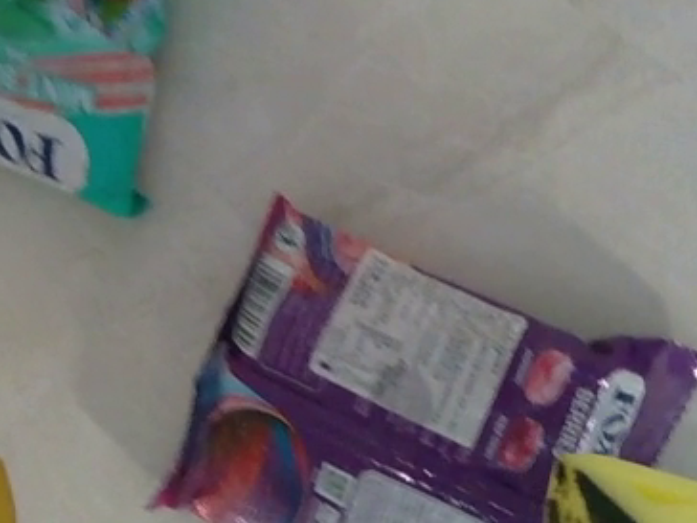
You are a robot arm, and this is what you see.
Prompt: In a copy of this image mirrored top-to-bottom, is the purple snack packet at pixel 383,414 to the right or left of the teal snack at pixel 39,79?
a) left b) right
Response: b

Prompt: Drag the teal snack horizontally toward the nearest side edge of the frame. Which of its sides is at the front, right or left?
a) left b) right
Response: a

